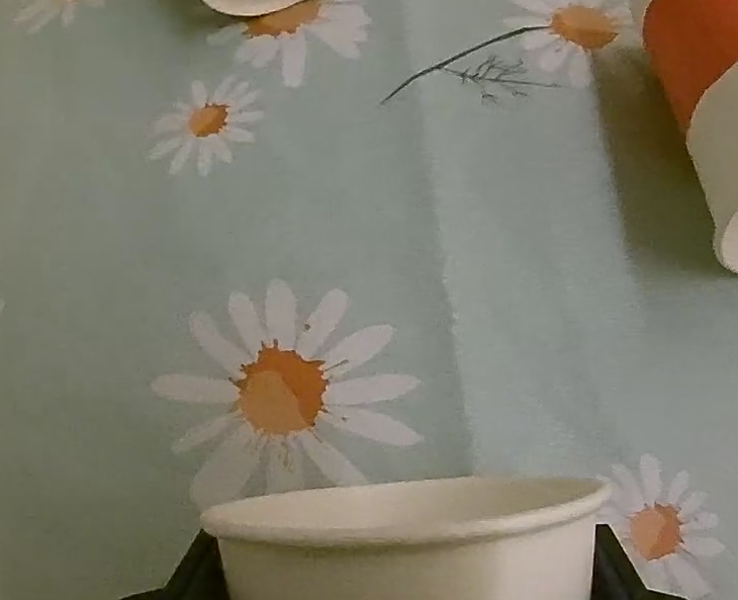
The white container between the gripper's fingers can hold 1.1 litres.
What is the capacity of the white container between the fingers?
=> 1.1 litres
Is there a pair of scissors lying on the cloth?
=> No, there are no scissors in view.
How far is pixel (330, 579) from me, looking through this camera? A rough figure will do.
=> 3 inches
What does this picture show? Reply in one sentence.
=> A gripper's dark fingers are on either side of a white cup or tub above a pale blue-green cloth printed with daisies, with an orange and white object at the upper right.
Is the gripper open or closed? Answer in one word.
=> Open
